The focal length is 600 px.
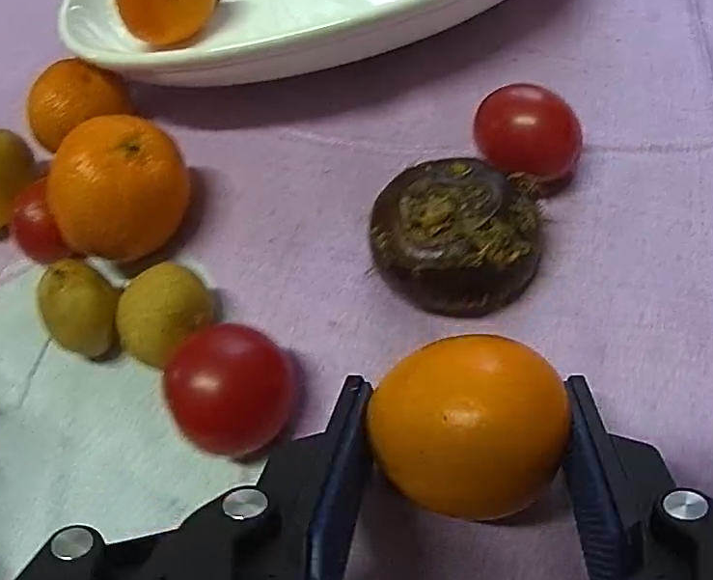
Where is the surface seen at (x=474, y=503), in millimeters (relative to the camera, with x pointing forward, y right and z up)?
(98, 19, -38)

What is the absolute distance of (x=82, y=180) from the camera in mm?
155

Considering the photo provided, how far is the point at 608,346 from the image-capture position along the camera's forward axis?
128 mm

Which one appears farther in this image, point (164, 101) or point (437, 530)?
point (164, 101)

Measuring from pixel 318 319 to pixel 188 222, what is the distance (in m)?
0.061

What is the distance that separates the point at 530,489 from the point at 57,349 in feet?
0.480

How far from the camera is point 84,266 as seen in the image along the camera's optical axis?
0.519ft

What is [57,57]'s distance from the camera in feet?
0.929

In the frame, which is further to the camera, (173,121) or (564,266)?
(173,121)

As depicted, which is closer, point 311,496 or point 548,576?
point 311,496

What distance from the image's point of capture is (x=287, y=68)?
0.177 meters

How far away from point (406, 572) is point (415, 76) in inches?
6.10

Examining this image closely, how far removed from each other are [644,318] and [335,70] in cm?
13.9

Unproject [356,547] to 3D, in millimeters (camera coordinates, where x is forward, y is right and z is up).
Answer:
(119, -2, -55)

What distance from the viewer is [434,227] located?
5.24 inches

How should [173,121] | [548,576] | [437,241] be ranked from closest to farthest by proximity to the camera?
1. [548,576]
2. [437,241]
3. [173,121]

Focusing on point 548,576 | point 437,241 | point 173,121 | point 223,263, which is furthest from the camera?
point 173,121

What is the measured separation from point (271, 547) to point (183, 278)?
8.6 cm

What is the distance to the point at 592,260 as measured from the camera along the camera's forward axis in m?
0.140

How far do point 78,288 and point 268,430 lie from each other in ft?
0.229

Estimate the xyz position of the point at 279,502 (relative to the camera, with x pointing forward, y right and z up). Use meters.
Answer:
(0.084, -0.012, -0.031)

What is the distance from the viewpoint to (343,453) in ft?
0.317

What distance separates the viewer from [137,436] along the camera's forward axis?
5.85 inches
